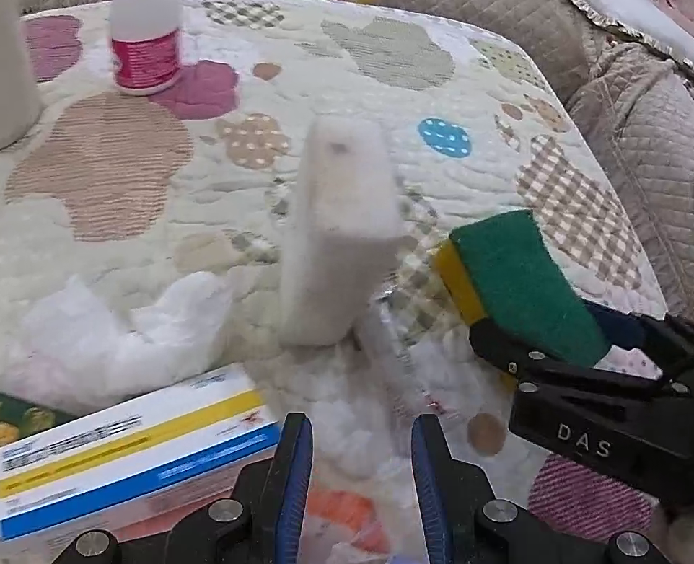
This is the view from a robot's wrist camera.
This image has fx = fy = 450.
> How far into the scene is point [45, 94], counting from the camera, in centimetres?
It's 24.5 cm away.
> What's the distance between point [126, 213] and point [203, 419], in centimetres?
My estimate is 12.8 cm.
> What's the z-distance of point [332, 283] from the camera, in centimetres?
Its depth is about 15.1 cm.
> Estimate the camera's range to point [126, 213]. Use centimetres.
That's 21.3 cm.
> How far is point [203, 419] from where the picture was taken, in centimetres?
14.5 cm or so.
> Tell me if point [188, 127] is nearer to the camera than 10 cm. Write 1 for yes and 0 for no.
0
